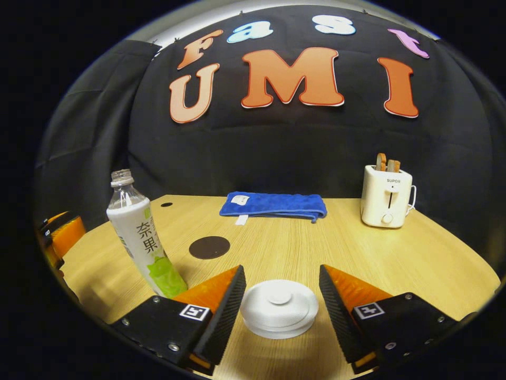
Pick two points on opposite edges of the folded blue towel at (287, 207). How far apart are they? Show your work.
Real size ≈ 36.8 cm
Edges: (223, 205), (326, 209)
Size in the image = √((326 - 223)² + (209 - 205)²) = 103 px
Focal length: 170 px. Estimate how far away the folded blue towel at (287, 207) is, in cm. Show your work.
Depth = focal length · real size / size in the image = 170 · 36.8 / 103 = 60.7 cm
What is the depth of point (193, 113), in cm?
61.6
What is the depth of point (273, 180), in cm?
68.3
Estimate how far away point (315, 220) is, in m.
0.493
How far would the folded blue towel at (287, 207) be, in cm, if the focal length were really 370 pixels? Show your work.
Depth = focal length · real size / size in the image = 370 · 36.8 / 103 = 132.2 cm
